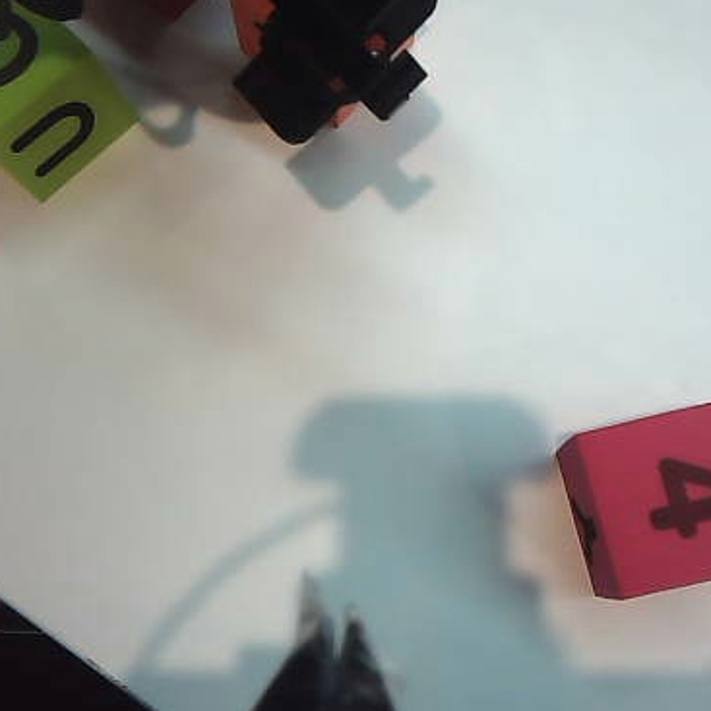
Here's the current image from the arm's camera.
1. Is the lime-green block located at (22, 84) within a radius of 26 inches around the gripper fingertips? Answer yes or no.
Yes.
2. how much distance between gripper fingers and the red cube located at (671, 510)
7.4 inches.
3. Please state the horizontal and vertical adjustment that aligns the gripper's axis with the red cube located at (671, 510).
Right 3.2 inches; down 4.3 inches.
